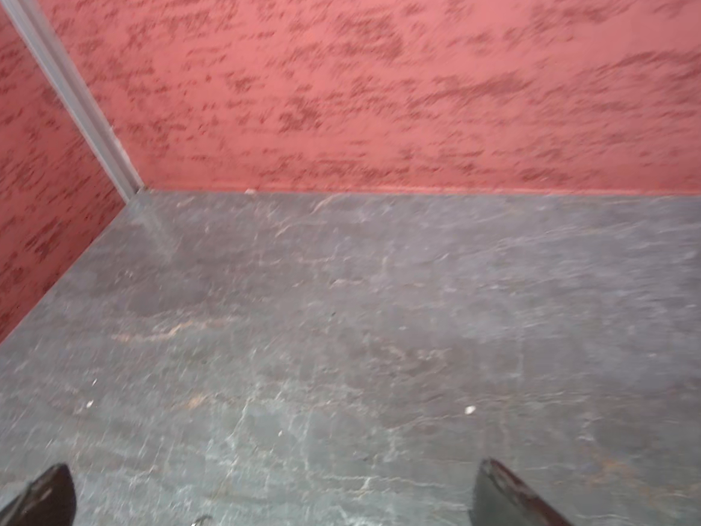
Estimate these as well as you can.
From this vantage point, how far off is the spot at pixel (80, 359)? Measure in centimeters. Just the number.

49.0

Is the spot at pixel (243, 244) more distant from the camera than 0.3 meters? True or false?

True.

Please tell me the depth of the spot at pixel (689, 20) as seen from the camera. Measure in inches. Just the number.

16.4

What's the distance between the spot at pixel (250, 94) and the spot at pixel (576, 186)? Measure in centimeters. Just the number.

43.8

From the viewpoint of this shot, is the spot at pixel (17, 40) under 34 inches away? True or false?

True.

